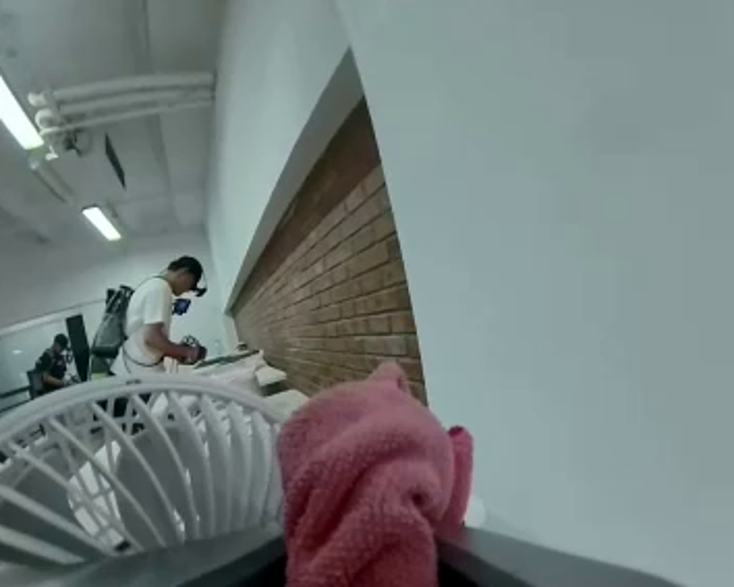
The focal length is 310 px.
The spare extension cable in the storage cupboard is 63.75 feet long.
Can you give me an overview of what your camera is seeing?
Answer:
I'm in an indoor room with pale walls, a section of brickwork and bright ceiling lights. Close to my camera are a bunched-up cloth and a rounded, slatted object. Further back, a person with a backpack stands looking down at something in their hands, and another person is in the background.
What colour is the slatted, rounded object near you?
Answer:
White
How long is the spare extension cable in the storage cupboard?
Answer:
63.75 feet
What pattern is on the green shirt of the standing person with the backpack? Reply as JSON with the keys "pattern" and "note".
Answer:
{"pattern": null, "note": "The standing person's shirt is white, not green, and no pattern is visible on it."}
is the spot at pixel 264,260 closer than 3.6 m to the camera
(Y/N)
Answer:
Y
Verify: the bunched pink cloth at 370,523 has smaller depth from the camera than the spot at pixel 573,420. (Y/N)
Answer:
Y
